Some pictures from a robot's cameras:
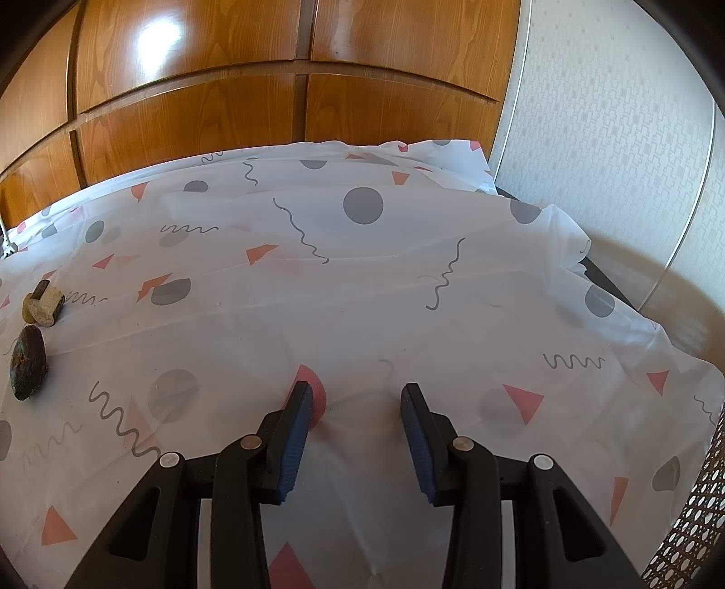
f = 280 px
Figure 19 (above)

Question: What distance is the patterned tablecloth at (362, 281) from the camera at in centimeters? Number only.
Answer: 18.2

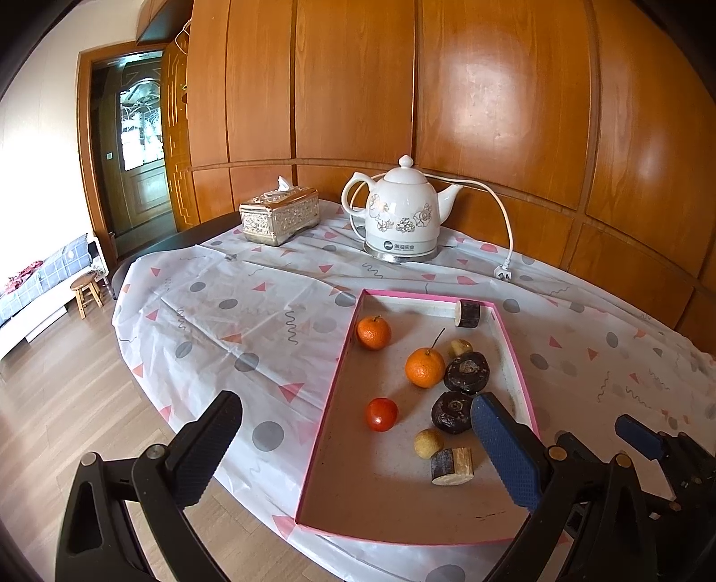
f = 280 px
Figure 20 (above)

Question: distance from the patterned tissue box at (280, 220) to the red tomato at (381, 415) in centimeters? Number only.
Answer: 47.9

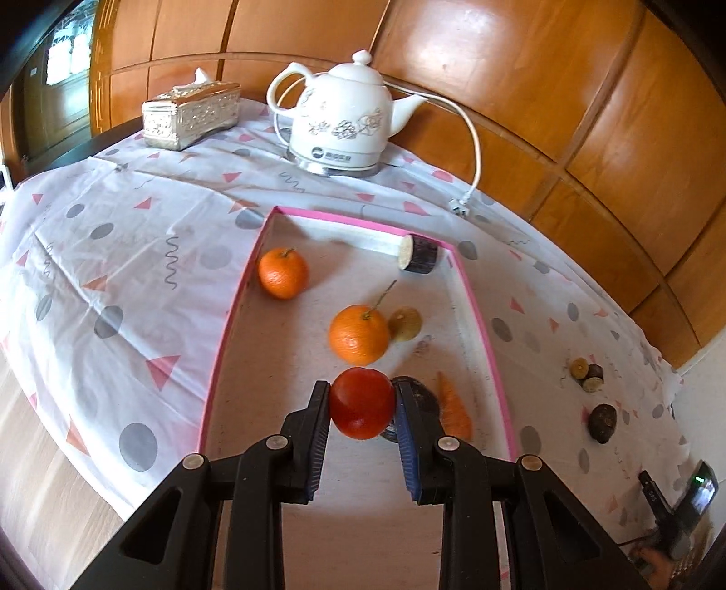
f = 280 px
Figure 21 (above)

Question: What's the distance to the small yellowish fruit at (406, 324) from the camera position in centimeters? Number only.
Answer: 20.1

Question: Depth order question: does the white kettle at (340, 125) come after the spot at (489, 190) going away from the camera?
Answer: no

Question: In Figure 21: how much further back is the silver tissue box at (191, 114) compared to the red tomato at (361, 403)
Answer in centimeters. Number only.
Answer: 19.8

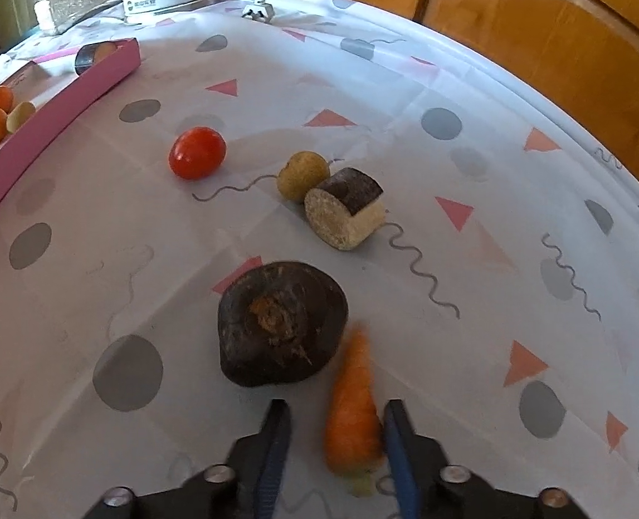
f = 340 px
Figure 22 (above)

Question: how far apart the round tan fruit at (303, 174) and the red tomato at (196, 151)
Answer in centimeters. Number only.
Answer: 5.6

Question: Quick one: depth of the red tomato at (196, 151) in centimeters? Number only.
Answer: 16.1

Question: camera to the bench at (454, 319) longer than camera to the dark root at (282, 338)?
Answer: yes

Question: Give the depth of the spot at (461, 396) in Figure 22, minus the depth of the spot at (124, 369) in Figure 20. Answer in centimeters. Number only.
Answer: -75.2

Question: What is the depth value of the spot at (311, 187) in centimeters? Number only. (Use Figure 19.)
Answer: 21.0

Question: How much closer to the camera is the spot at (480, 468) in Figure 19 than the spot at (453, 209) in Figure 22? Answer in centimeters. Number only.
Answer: 12.6

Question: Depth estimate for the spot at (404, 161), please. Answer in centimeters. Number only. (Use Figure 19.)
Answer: 33.9

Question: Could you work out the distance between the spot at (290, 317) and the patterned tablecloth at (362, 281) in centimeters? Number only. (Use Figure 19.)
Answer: 5.5

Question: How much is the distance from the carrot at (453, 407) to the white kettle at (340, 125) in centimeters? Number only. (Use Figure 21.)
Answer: 34.9

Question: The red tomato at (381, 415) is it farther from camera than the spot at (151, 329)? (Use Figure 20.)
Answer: no

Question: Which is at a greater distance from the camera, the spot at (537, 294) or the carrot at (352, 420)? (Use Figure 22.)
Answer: spot at (537, 294)

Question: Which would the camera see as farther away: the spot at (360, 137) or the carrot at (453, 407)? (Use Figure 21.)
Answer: spot at (360, 137)

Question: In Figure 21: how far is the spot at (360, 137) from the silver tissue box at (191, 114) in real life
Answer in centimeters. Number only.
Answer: 29.1

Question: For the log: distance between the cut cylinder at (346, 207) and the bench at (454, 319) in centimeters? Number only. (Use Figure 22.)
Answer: 7.1

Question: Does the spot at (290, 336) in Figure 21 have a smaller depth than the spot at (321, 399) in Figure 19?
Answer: no

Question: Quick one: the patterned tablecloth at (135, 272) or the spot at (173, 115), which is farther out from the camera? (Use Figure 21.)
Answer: spot at (173, 115)

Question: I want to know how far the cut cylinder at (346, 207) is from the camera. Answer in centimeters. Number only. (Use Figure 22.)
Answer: 14.1

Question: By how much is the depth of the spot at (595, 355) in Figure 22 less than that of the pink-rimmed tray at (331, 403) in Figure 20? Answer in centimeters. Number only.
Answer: 8.0

